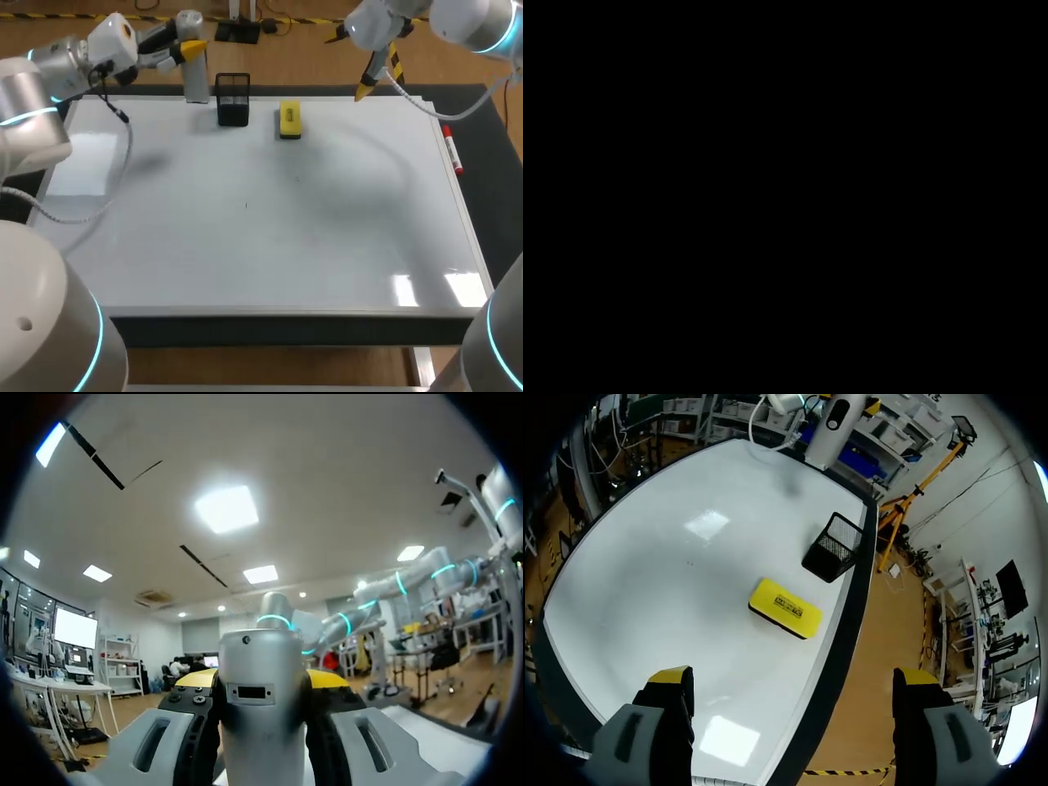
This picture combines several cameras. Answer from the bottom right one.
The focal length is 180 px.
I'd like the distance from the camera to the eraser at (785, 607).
The range from the camera to the eraser at (785, 607) is 0.264 metres.
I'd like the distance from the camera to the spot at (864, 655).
The range from the camera to the spot at (864, 655) is 1.234 metres.
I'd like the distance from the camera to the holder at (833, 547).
The range from the camera to the holder at (833, 547) is 0.267 metres.
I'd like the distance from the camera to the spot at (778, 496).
The range from the camera to the spot at (778, 496) is 0.405 metres.
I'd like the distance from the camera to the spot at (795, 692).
The range from the camera to the spot at (795, 692) is 0.240 metres.
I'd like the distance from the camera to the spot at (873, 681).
The range from the camera to the spot at (873, 681) is 1.157 metres.
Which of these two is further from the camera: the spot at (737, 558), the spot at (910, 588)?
In terms of distance to the camera, between the spot at (737, 558) and the spot at (910, 588) the larger belongs to the spot at (910, 588).
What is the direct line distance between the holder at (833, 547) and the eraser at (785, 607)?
In the real scene, the holder at (833, 547) and the eraser at (785, 607) are separated by 0.120 metres, point to point.
